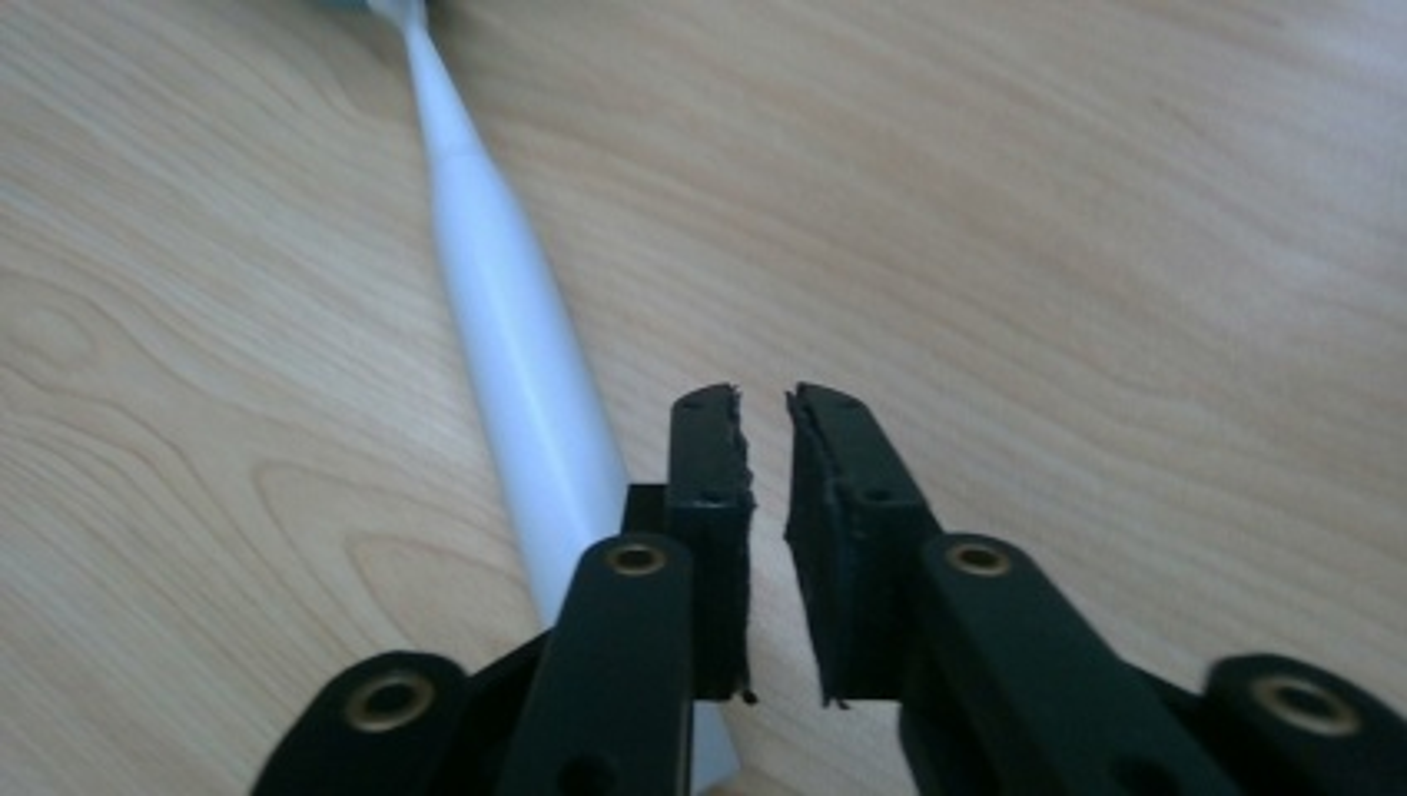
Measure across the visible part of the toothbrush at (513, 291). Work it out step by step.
True size ≈ 2.3 cm
Endpoints: (452, 311), (553, 279)
Size in the image = √((553 - 452)² + (311 - 279)²) = 106 px
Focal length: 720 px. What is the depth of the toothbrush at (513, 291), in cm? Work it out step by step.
Distance from the camera = focal length · true size / size in the image = 720 · 2.3 / 106 = 15.6 cm
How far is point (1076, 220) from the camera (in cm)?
19.3
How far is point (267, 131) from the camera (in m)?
0.20
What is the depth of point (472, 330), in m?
0.16
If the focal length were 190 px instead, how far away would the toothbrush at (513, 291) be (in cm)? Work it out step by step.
Distance from the camera = focal length · true size / size in the image = 190 · 2.3 / 106 = 4.1 cm
